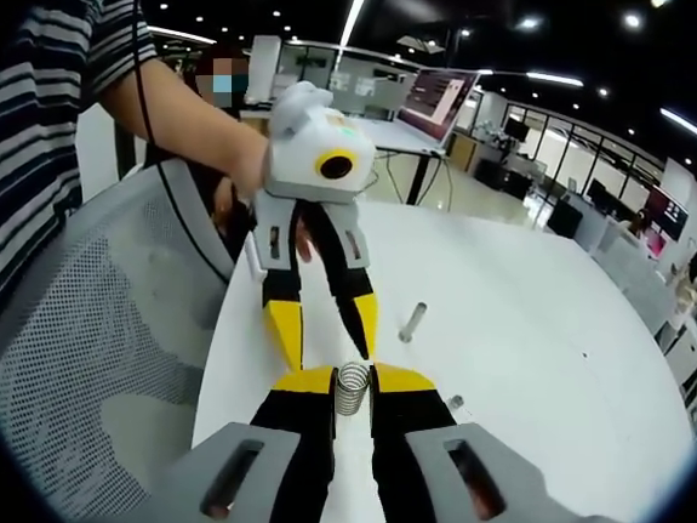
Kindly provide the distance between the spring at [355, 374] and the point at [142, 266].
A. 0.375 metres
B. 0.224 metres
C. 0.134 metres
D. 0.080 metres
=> B
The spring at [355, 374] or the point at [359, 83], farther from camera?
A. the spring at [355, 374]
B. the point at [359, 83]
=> B
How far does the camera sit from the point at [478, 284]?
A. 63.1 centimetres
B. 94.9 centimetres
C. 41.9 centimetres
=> C
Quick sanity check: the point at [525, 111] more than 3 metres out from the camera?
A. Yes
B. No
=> A
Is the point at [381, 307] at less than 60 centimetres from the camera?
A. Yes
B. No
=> A
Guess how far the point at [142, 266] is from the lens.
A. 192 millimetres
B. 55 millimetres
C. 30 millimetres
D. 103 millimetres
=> A
